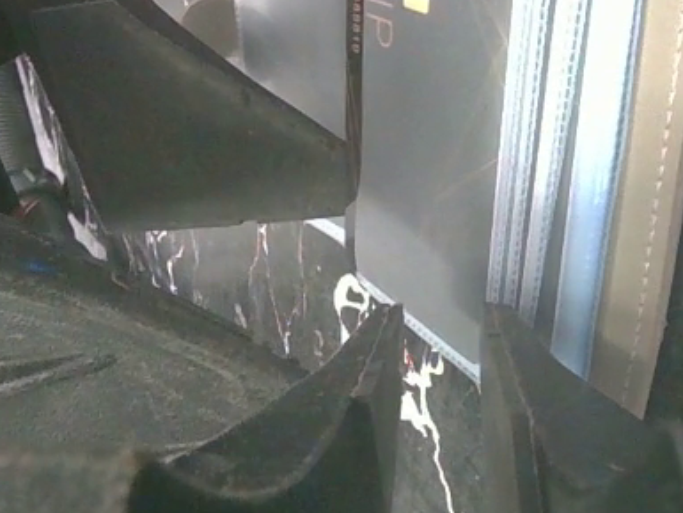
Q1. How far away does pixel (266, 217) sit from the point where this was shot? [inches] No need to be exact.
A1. 8 inches.

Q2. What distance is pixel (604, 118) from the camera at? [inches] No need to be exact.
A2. 5 inches.

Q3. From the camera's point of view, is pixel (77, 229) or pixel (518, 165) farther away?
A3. Pixel (77, 229).

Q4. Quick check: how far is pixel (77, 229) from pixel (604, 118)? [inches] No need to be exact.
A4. 21 inches.

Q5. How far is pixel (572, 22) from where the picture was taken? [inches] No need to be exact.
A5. 5 inches.

